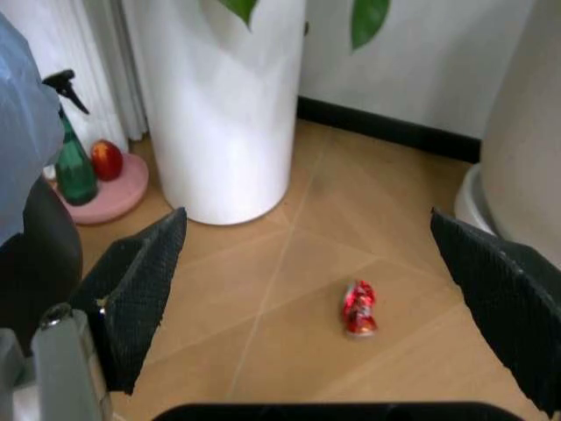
Say the depth of the crushed red can.
[A] 50.0 cm
[B] 26.3 cm
=> A
Test: the crushed red can width greater than 9 cm?
[A] Yes
[B] No
=> B
